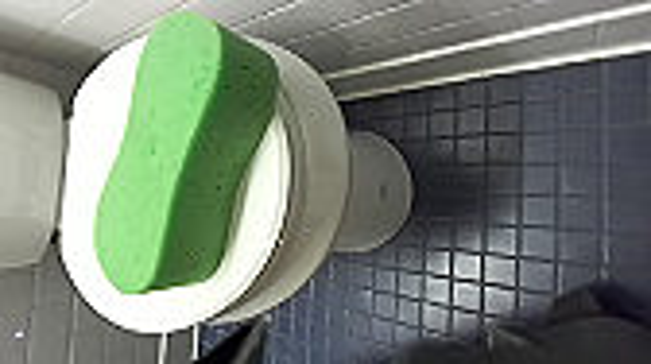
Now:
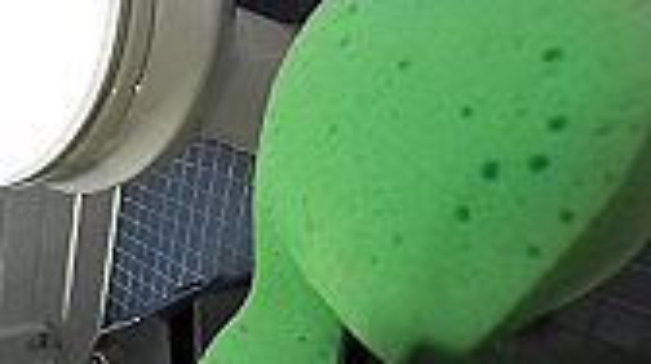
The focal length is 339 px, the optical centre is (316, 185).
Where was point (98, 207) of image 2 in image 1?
hidden
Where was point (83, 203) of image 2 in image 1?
hidden
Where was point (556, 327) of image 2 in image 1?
out of view
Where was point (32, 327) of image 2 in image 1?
out of view
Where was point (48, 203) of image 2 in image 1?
hidden
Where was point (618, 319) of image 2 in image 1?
out of view
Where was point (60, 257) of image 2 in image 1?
out of view
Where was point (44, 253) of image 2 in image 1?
out of view
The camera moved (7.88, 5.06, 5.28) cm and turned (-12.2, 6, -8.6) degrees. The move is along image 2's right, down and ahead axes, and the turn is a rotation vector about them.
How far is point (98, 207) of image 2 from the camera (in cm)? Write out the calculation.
In image 1: hidden, so can't triangulate
Depth by eye ≈ 95.2 cm
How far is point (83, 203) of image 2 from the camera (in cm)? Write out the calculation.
In image 1: hidden, so can't triangulate
Depth by eye ≈ 91.8 cm
